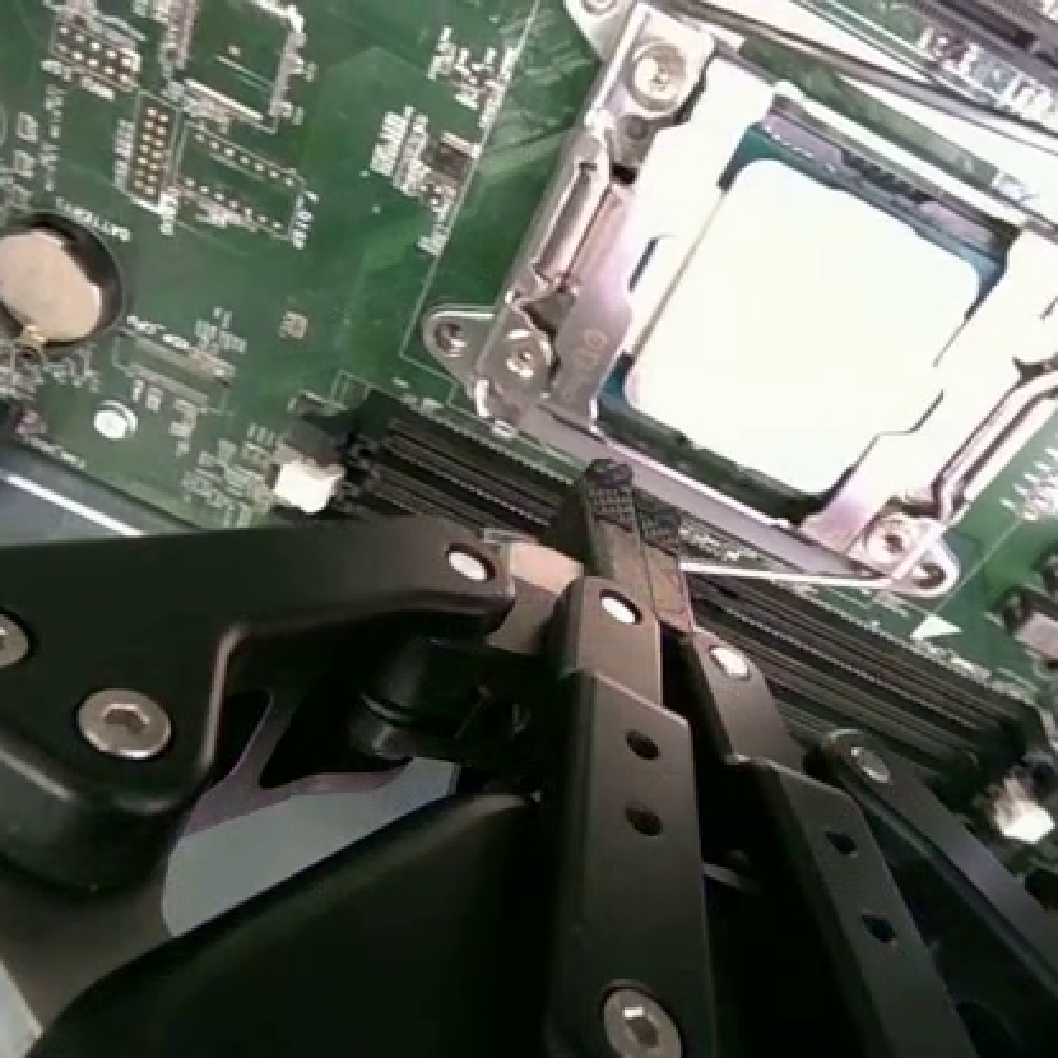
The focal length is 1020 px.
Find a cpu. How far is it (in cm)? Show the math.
Pixel: (814, 317)
Edges: (739, 460), (875, 209)
Size in the image = sqrt((875 - 739)**2 + (460 - 209)**2) = 285 px
True size ~ 4.2 cm
Depth = focal length * true size / size in the image = 1020 * 4.2 / 285 = 15.0 cm
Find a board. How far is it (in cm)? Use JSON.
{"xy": [233, 207], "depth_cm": 16.3}
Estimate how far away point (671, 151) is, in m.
0.140
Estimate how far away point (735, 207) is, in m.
0.142
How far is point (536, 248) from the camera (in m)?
0.153
